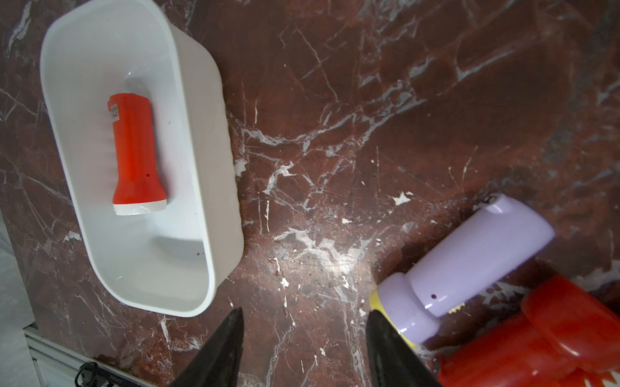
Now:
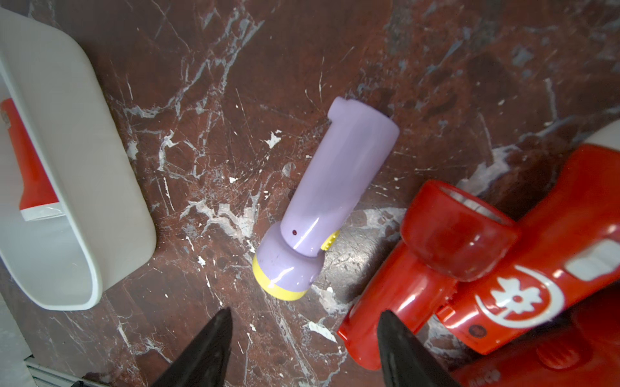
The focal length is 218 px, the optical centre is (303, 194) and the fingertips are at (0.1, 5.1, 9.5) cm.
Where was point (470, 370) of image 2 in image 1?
out of view
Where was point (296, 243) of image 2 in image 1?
[429, 304]
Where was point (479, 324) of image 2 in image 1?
out of view
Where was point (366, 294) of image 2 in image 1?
[470, 352]
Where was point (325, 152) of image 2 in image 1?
[484, 237]
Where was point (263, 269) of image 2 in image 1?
[391, 319]
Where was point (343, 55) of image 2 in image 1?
[496, 150]
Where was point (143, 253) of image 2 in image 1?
[231, 265]
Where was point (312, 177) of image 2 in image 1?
[464, 254]
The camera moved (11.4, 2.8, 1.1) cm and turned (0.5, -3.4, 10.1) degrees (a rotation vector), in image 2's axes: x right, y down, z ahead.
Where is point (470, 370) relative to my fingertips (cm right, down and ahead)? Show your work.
In image 1: out of view, so can't triangulate
Depth by eye ≈ 14.3 cm
Right of the camera ≈ 11.0 cm
Down from the camera ≈ 10.8 cm
From the fingertips = (right, down, depth) - fingertips = (11.0, 10.8, 14.3) - (0.1, 5.1, 9.5) = (10.9, 5.7, 4.8) cm
Is that point where the fingertips would close? no
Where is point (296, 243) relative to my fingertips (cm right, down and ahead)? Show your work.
In image 1: (429, 304)
Lens distortion: small
Without the rotation = (429, 304) rotated by (-0.5, 3.4, -10.1) degrees = (466, 285)
Shift in x = 466 - 296 = 170 px
Pixels from centre = 466 - 303 = 163 px
Depth = (focal length × move right - pixels from centre × move ahead) / shift = (218 × 11.4 - 163 × 1.1) / 170 = (2485.2 - 179.3) / 170 = 2305.9 / 170 = 13.6 cm
Right of the camera ≈ -0.4 cm
Down from the camera ≈ 2.9 cm
From the fingertips = (right, down, depth) - fingertips = (-0.4, 2.9, 13.6) - (0.1, 5.1, 9.5) = (-0.5, -2.2, 4.1) cm
Is that point where the fingertips would close? no
